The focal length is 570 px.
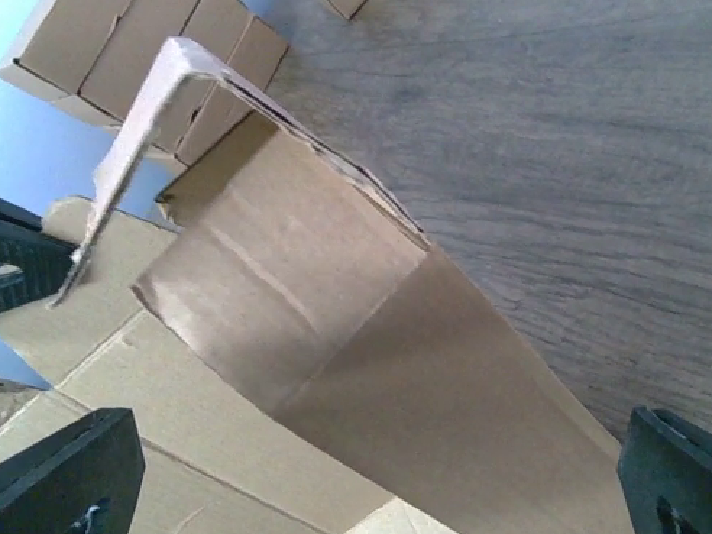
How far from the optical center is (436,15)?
47.8 centimetres

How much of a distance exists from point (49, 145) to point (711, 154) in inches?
26.16

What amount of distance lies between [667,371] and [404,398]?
0.18m

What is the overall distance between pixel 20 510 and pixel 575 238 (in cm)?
29.2

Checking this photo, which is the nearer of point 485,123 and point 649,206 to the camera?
point 649,206

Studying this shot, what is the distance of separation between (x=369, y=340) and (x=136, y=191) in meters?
0.65

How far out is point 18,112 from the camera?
63.0cm

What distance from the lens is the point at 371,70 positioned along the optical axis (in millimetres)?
507

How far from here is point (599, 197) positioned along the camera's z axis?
1.012 feet

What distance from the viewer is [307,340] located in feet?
0.40

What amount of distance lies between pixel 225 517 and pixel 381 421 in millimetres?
171

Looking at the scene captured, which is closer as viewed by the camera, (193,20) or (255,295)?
(255,295)

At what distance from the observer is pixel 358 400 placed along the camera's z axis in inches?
5.05

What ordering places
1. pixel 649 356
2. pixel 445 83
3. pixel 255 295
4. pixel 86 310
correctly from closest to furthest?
pixel 255 295 → pixel 86 310 → pixel 649 356 → pixel 445 83

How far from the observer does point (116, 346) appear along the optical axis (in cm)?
21.3

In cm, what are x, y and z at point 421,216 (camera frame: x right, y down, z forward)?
(4.6, -3.5, 39.1)

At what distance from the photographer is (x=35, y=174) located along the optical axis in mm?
656

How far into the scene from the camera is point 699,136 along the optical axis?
285 millimetres

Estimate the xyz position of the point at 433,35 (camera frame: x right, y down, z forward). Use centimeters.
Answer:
(6.6, -19.7, 46.9)

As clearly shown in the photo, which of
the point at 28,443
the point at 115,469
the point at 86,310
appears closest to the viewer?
the point at 115,469

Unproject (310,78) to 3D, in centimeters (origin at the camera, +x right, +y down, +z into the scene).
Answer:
(-4.7, -19.3, 57.2)

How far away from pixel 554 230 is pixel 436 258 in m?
0.22

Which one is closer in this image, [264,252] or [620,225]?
[264,252]
